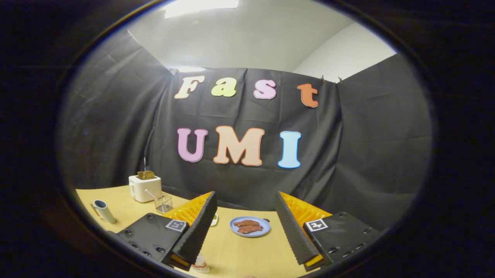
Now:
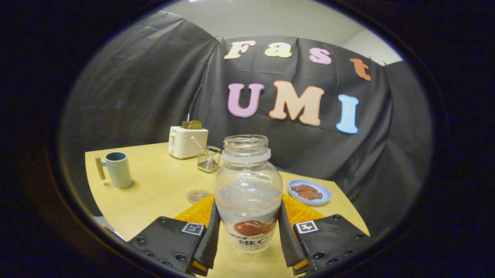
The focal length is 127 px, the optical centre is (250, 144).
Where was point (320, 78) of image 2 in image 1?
[261, 117]
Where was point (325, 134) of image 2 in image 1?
[268, 172]
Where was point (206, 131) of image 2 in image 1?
[159, 179]
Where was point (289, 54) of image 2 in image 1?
[233, 92]
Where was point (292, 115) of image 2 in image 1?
[234, 159]
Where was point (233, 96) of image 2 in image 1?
[182, 141]
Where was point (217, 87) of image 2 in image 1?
[168, 131]
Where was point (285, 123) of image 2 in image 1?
[229, 166]
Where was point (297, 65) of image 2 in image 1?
[240, 104]
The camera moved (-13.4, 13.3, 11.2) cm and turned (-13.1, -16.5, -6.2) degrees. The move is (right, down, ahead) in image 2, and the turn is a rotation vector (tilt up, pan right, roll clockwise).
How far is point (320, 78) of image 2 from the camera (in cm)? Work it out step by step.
In image 1: (261, 117)
Lens distortion: too large to triangulate
Estimated depth ≈ 69.3 cm
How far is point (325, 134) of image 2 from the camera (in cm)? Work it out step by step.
In image 1: (268, 172)
Lens distortion: too large to triangulate
Estimated depth ≈ 72.5 cm
